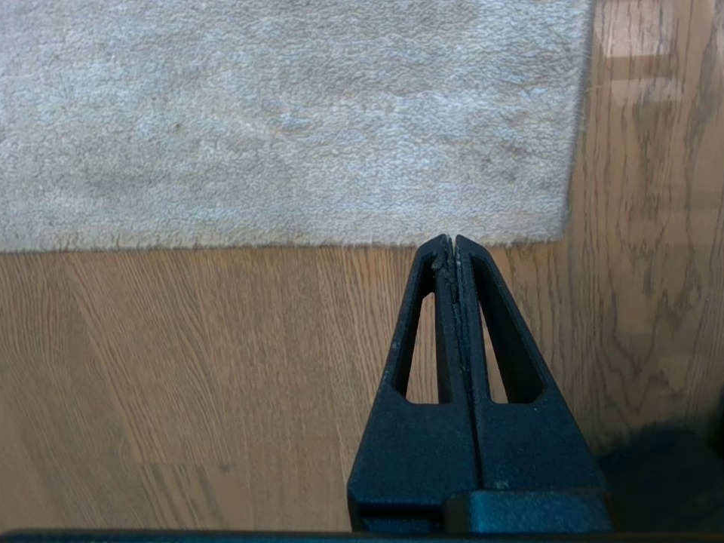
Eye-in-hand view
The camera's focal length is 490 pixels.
- depth of pixel (698,42) (inches): 14.5
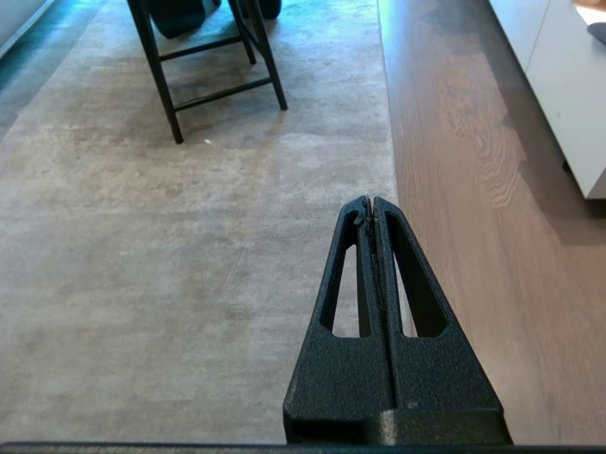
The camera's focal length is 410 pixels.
- depth of pixel (141,434) (inches): 34.2
